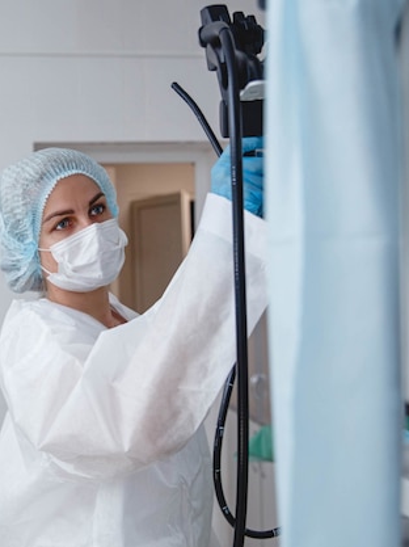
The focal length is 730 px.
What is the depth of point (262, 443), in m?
2.324
